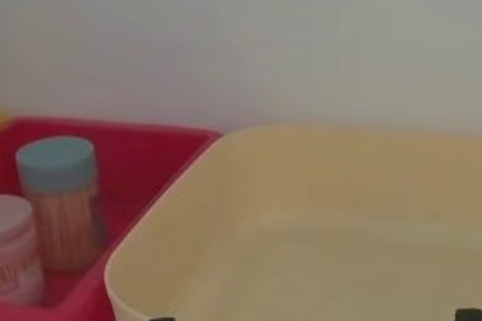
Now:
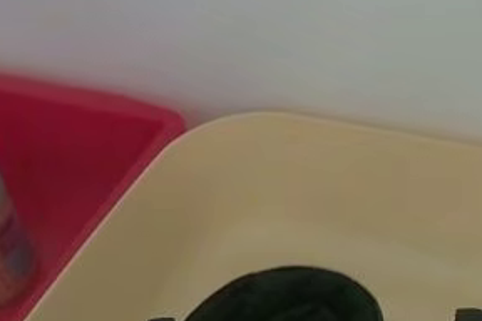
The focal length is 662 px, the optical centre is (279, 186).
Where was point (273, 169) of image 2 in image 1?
[284, 166]
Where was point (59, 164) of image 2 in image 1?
[113, 184]
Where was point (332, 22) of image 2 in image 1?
[325, 58]
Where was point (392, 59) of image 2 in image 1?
[364, 80]
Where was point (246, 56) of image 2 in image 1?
[264, 89]
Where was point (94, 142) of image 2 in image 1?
[147, 160]
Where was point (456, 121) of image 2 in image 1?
[407, 121]
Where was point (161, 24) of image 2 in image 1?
[203, 72]
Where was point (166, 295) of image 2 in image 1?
[214, 249]
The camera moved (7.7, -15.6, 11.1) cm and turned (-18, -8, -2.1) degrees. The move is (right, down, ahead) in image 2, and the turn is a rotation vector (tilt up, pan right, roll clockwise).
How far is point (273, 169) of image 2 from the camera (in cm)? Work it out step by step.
In image 1: (284, 166)
Lens distortion: small
Corrected for the turn = (284, 166) rotated by (18, 8, 2.1) degrees = (386, -51)
Shift in y = -51 - 169 = -220 px
Pixels from centre = -51 - 186 = -237 px
Depth = (focal length × move down - pixels from centre × move ahead) / shift = (662 × (-15.6) - (-237) × 11.1) / (-220) = (-10327.2 - (-2630.7)) / (-220) = -7696.5 / (-220) = 35.0 cm
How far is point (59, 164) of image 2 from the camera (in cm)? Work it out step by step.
In image 1: (113, 184)
Lens distortion: small
Corrected for the turn = (113, 184) rotated by (18, 8, 2.1) degrees = (207, -33)
Shift in y = -33 - 164 = -197 px
Pixels from centre = -33 - 186 = -219 px
Depth = (focal length × move down - pixels from centre × move ahead) / shift = (662 × (-15.6) - (-219) × 11.1) / (-197) = (-10327.2 - (-2430.9)) / (-197) = -7896.3 / (-197) = 40.1 cm
